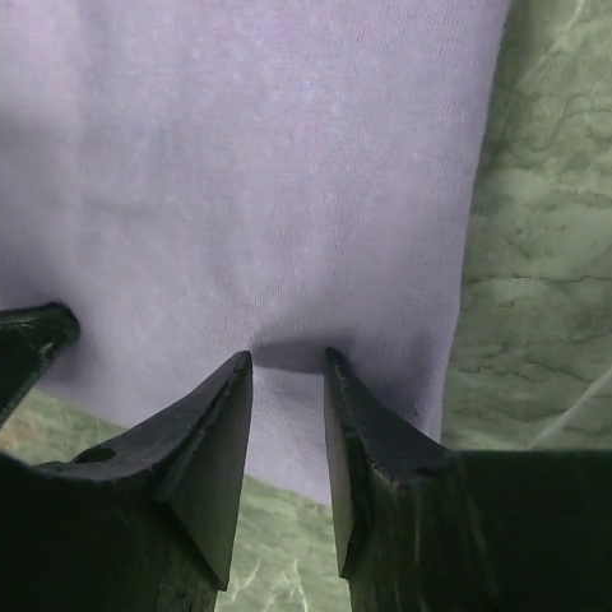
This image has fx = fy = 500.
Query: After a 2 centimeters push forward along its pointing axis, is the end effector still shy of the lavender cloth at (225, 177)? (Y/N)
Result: Y
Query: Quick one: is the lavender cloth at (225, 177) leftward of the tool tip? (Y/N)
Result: Y
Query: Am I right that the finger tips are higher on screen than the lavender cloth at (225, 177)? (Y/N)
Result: N
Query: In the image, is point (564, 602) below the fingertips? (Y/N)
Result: Y
